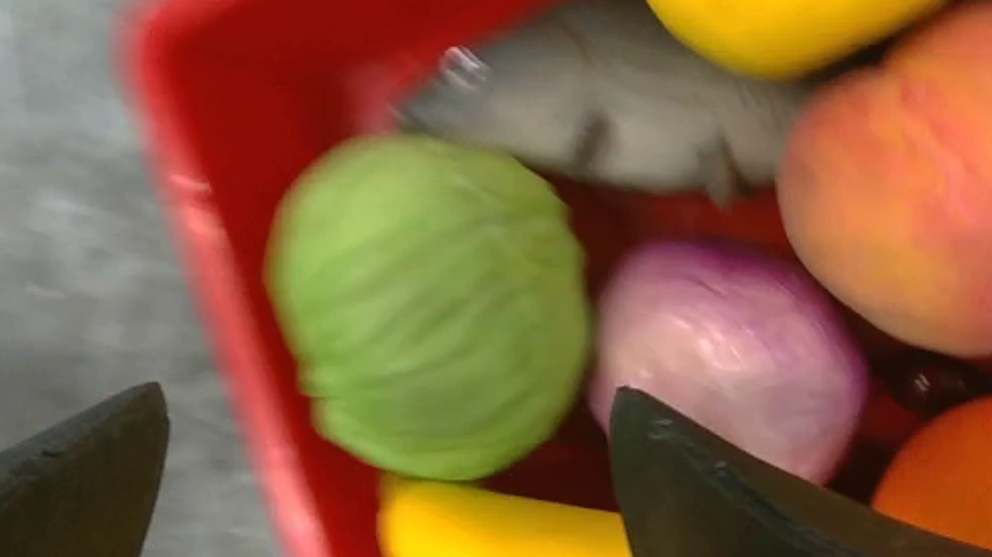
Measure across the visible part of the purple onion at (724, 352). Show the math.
Real size ≈ 6.6 cm
Opposite edges: (599, 320), (865, 388)
Size in pixels = √((865 − 599)² + (388 − 320)²) = 275 px
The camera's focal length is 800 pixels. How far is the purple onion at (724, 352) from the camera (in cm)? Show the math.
Depth = focal length × real size ÷ size in pixels = 800 × 6.6 ÷ 275 = 19.2 cm
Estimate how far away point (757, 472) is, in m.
0.101
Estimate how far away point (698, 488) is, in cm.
10.3
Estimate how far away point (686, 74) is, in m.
0.216
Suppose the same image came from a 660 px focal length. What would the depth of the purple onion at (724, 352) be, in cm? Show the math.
Depth = focal length × real size ÷ size in pixels = 660 × 6.6 ÷ 275 = 15.8 cm
